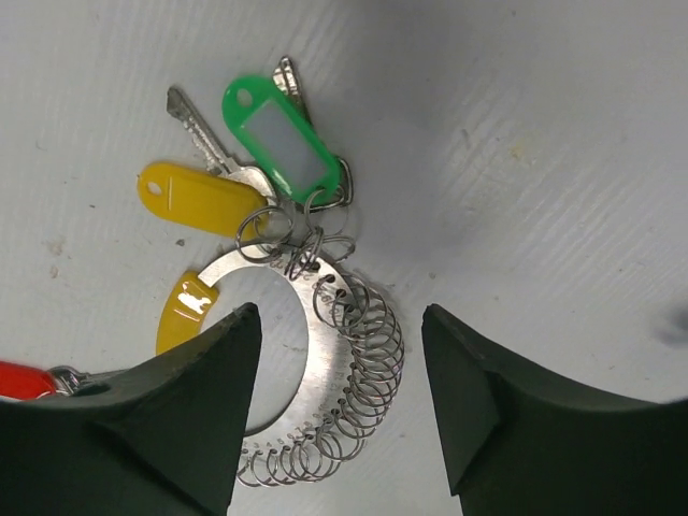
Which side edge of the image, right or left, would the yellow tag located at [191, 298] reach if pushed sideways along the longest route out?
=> right
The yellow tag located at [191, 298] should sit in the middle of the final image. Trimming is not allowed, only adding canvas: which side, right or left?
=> left
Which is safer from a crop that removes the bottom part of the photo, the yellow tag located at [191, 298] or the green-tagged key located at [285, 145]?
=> the green-tagged key
